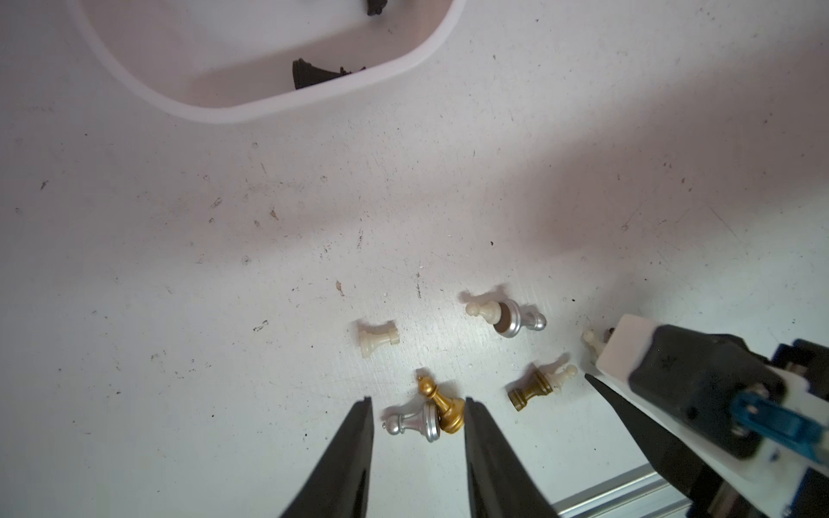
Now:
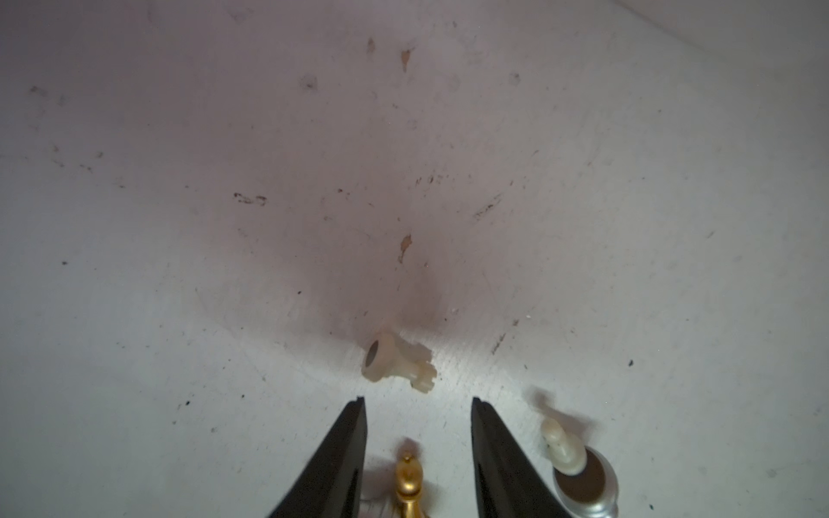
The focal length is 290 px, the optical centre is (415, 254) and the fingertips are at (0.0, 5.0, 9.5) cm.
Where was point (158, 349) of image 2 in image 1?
[275, 421]
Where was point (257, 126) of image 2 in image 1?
[240, 295]
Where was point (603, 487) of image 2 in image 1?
[510, 315]
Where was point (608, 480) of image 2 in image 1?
[511, 310]
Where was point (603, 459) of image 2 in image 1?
[508, 301]
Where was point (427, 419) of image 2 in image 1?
[416, 353]
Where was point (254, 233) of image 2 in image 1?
[274, 338]
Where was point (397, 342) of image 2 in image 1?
[370, 330]
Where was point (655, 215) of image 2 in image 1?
[439, 170]
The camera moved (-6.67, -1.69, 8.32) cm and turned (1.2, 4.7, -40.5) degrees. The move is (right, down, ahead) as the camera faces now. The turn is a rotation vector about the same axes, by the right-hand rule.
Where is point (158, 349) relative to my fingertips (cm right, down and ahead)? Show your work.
In image 1: (275, 421)
Lens distortion: small, but non-square pixels can throw off triangulation
Estimated depth ≈ 11.5 cm
Right of the camera ≈ -10.3 cm
Down from the camera ≈ 3.5 cm
Offset = (right, down, depth) − fingertips = (-10.3, 3.5, 11.5) − (0.0, 5.0, 9.5) = (-10.3, -1.5, 2.0) cm
Between the fingers? no
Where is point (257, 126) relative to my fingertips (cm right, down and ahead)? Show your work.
In image 1: (240, 295)
Lens distortion: small, but non-square pixels can throw off triangulation
Estimated depth ≈ 10.2 cm
Right of the camera ≈ -5.6 cm
Down from the camera ≈ -4.2 cm
Offset = (right, down, depth) − fingertips = (-5.6, -4.2, 10.2) − (0.0, 5.0, 9.5) = (-5.6, -9.2, 0.7) cm
Between the fingers? no
